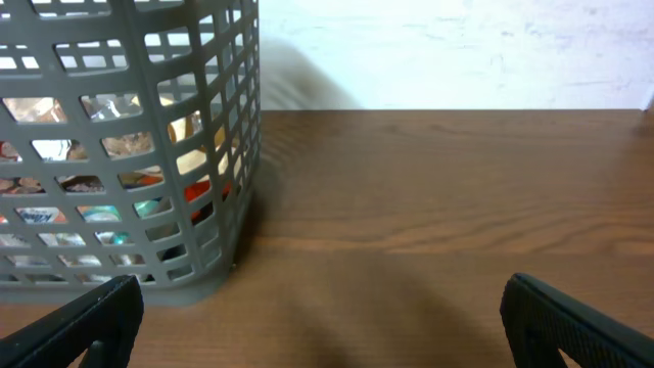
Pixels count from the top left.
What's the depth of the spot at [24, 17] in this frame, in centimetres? It's 13 centimetres away.
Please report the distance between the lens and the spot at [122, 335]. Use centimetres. Close to 8 centimetres.
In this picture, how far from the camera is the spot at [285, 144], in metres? 0.52 metres or so.
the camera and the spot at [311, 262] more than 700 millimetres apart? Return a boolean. False
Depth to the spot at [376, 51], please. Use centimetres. 56 centimetres or so.
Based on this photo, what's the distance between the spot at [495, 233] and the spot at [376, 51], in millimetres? ~362 millimetres
